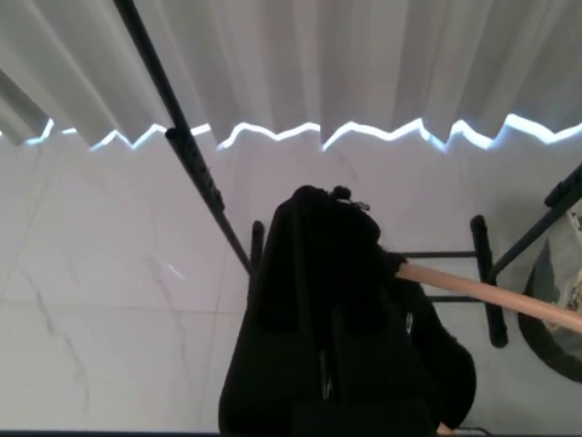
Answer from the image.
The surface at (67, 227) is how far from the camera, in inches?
55.7
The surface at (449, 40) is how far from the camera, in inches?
44.6
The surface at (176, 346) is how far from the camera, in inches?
47.0
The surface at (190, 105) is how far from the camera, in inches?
55.0
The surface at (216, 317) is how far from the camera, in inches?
48.3
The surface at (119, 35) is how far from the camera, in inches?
45.7
